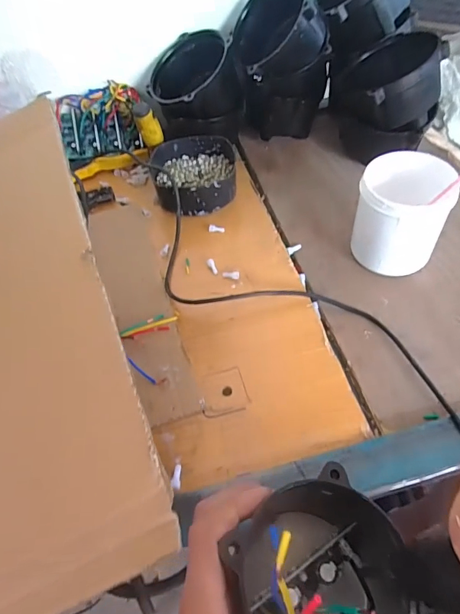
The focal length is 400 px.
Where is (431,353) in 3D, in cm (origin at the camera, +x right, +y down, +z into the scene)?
(20.6, 4.7, 41.1)

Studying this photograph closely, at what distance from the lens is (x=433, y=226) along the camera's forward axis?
44.0 centimetres

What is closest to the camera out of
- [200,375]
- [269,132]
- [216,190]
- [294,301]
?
[200,375]

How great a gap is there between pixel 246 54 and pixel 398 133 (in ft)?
0.84

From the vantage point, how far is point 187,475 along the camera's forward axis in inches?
14.07

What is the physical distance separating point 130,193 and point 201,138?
0.444 feet

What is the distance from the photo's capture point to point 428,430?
1.198 ft

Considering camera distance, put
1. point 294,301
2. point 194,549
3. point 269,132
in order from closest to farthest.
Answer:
point 194,549
point 294,301
point 269,132

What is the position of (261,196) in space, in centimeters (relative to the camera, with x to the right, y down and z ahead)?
(4.6, -16.0, 58.7)

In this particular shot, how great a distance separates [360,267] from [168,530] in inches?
15.27

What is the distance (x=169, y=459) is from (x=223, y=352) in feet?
0.40

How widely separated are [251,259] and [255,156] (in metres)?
0.23

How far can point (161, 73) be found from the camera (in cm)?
61.1

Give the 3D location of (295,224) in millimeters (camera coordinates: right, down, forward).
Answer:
(90, -112, 550)

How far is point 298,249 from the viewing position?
51.5cm

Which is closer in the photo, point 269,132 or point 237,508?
point 237,508

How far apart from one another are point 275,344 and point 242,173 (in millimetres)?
310

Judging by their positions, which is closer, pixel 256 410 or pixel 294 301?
pixel 256 410

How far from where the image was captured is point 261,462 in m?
0.36

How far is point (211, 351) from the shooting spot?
17.06 inches

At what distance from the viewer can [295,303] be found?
0.46m

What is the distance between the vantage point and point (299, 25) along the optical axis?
0.51m

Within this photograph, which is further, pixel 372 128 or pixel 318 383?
pixel 372 128
